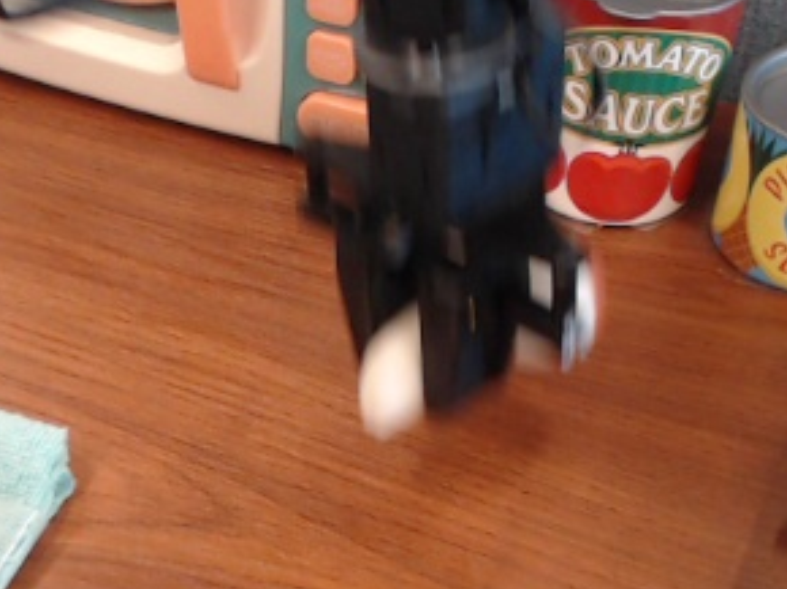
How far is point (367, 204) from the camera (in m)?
0.453
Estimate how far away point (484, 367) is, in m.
0.463
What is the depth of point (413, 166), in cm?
42.1
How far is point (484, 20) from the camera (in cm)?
39.6
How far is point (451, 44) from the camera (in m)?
0.395
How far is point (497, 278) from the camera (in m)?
0.431
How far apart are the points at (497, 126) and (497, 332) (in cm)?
5.5
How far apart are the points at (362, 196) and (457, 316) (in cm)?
4.9
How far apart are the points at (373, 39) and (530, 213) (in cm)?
6.1
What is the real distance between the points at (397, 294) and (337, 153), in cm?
4.4
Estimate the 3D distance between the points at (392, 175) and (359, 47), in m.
0.038
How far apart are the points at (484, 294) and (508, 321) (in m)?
0.010
